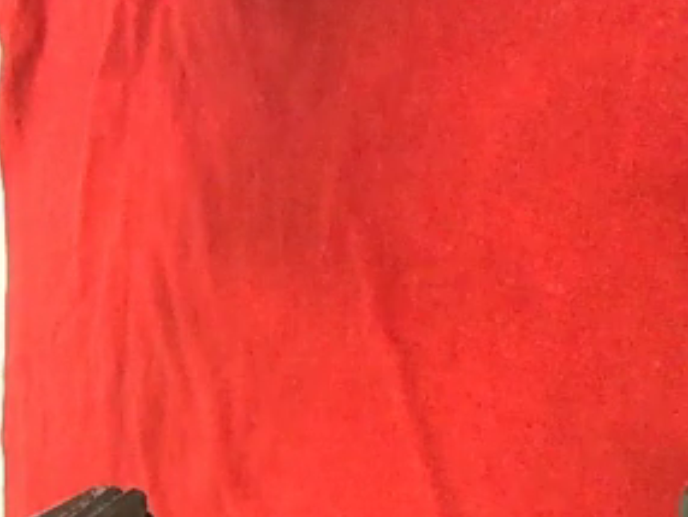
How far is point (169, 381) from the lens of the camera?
15.96 inches

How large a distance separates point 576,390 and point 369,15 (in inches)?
5.39

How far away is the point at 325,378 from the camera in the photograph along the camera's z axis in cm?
33.0

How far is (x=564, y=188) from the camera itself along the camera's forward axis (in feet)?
0.836

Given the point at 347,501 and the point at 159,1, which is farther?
the point at 159,1

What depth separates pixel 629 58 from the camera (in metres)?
0.239

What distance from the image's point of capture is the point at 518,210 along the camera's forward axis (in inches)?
10.48

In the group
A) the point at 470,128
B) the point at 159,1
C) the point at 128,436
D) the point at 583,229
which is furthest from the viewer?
the point at 128,436

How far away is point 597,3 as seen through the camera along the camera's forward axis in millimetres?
245

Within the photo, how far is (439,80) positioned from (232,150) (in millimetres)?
106

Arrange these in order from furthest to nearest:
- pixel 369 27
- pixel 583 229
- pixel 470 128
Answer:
pixel 369 27, pixel 470 128, pixel 583 229

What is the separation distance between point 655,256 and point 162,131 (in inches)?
9.15

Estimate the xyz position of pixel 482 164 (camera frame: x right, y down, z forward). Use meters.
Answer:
(0.040, -0.027, 0.276)

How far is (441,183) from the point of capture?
288 mm

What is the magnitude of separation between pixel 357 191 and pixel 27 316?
0.848 feet

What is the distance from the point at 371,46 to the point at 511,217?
3.10 inches

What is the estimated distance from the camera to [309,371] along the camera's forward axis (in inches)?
13.27

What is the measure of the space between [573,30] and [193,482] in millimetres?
244

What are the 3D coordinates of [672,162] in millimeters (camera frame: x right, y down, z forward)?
(81, -24, 230)

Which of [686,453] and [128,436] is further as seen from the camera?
[128,436]

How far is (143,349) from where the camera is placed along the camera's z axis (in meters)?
0.419

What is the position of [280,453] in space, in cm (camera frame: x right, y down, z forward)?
(-2.3, 7.3, 35.1)

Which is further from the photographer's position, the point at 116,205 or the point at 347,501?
the point at 116,205
